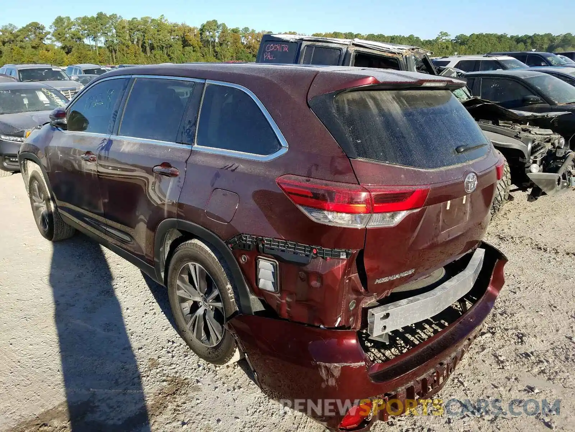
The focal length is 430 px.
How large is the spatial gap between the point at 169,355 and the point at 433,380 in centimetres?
175

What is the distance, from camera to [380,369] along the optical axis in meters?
2.07

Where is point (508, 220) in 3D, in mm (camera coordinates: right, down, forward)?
(2873, 63, 5633)

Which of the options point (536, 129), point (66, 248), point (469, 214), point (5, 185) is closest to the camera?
point (469, 214)

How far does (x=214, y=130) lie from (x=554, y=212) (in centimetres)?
522

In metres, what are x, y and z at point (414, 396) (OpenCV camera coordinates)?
(0.64, 0.91, 2.18)

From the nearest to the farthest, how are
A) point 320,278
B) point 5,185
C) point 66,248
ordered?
point 320,278 → point 66,248 → point 5,185

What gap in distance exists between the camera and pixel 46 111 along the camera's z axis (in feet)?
29.9

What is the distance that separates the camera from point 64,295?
379cm

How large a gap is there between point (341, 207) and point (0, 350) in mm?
2724

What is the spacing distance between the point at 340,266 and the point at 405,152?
2.16 ft

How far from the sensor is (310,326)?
2.12 m

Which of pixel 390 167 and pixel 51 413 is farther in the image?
pixel 51 413

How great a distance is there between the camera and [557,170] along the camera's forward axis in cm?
557

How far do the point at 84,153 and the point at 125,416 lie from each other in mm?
2203

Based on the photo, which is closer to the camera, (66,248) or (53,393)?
(53,393)

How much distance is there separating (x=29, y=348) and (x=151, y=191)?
144 centimetres

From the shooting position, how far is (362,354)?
2025 mm

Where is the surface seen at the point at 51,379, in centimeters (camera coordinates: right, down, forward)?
(-150, 104, 276)

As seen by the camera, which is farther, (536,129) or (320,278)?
(536,129)

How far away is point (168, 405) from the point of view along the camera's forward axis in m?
2.55

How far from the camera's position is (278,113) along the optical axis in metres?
2.27

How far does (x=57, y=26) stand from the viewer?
5012 cm
